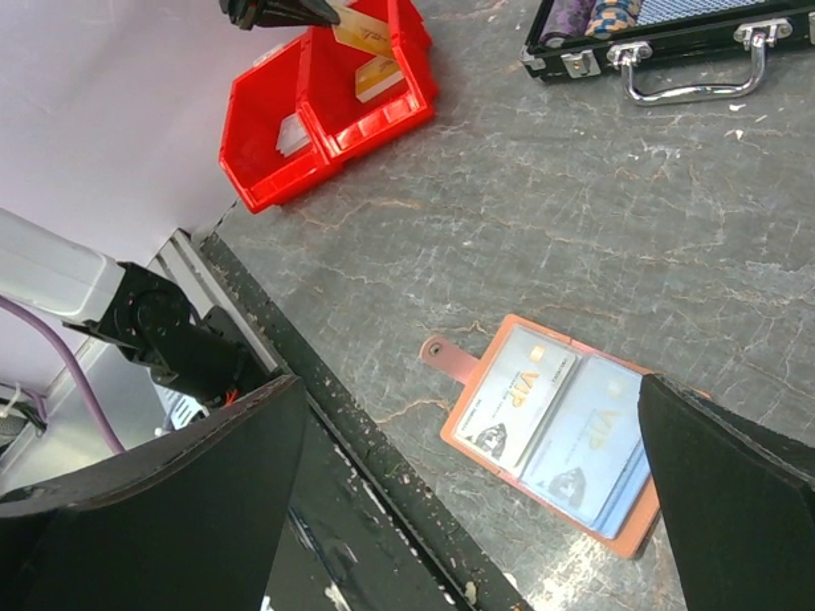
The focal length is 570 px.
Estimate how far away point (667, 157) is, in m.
0.420
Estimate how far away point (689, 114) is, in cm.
42.5
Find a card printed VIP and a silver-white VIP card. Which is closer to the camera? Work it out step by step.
Card printed VIP: at (575, 471), depth ≈ 34.3 cm
Silver-white VIP card: at (536, 361), depth ≈ 39.4 cm
Depths: 34.3 < 39.4
Answer: card printed VIP
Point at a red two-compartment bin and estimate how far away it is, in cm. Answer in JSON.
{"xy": [302, 82], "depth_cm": 59.0}
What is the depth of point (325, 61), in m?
0.632
